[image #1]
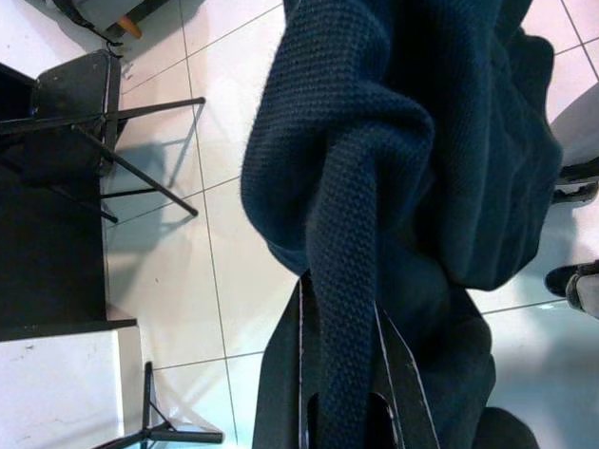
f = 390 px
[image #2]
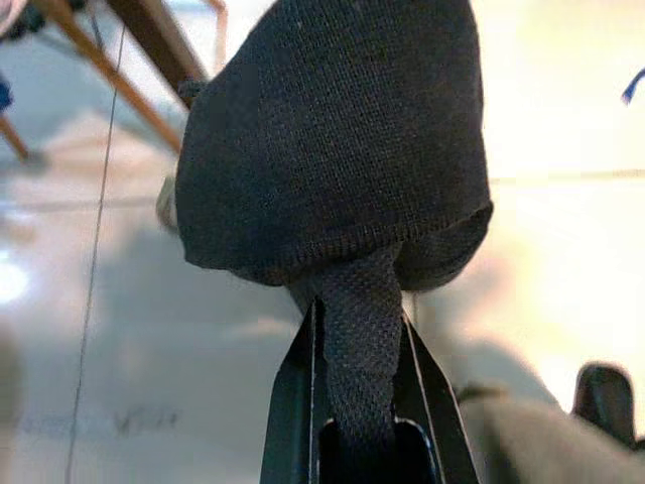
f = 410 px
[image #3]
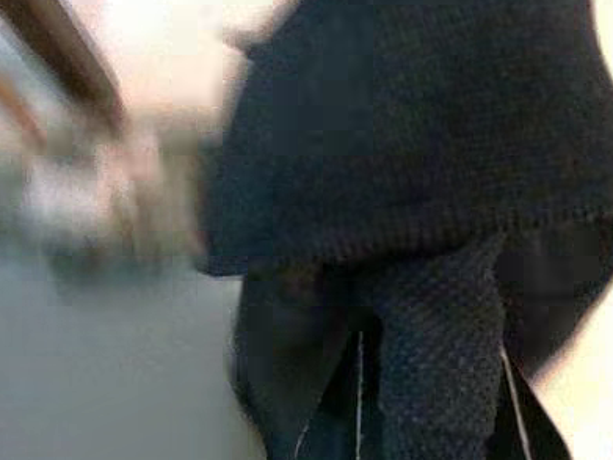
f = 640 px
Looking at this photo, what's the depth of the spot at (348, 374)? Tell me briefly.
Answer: Maybe 7.7cm.
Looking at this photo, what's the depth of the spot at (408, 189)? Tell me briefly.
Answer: 7.3cm or so.
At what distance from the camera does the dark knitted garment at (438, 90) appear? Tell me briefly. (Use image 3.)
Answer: About 7.3cm.
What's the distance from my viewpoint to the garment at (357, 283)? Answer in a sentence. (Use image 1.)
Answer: Its depth is about 6.6cm.
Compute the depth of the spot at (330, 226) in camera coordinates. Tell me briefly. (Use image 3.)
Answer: Estimated at 7.6cm.
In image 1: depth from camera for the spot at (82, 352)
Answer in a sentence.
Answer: Its depth is about 102.8cm.
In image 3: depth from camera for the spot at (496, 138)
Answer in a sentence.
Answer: Its depth is about 7.1cm.
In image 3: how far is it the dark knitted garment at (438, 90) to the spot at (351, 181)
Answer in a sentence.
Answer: That's roughly 1.5cm.
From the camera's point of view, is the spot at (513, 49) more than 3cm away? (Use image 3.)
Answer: yes
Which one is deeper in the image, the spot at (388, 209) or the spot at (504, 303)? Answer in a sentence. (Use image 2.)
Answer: The spot at (504, 303) is further away.
